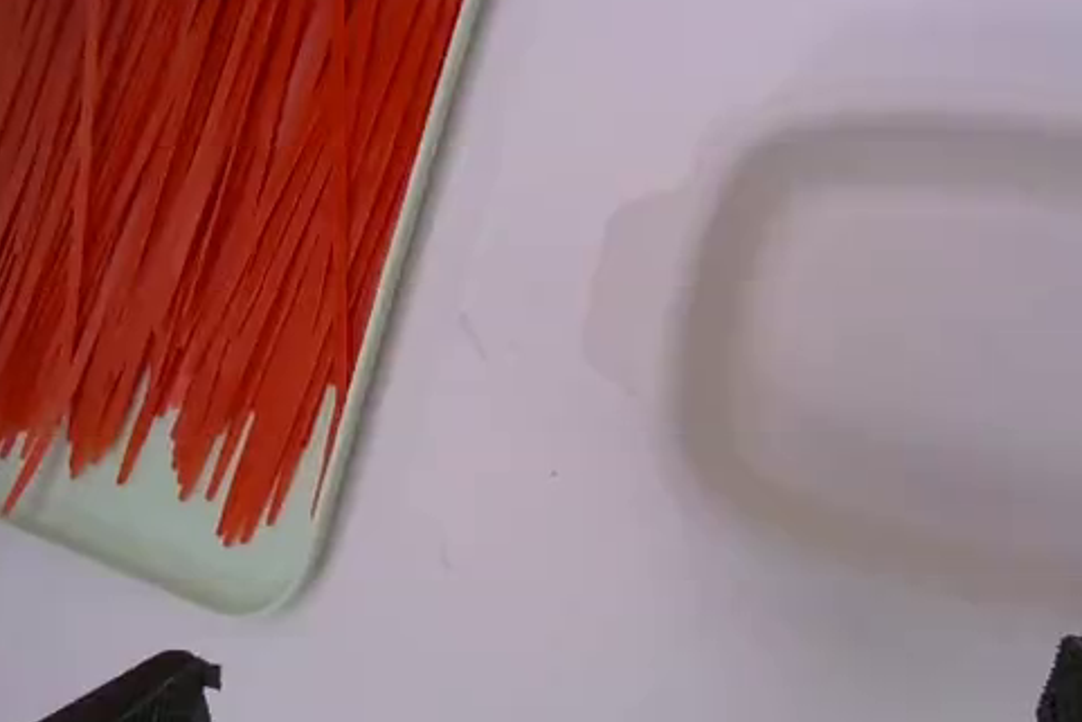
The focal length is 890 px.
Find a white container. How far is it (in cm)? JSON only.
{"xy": [984, 365], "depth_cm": 27.7}
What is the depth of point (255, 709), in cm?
33.3
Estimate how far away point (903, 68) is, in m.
0.295
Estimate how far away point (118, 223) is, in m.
0.362
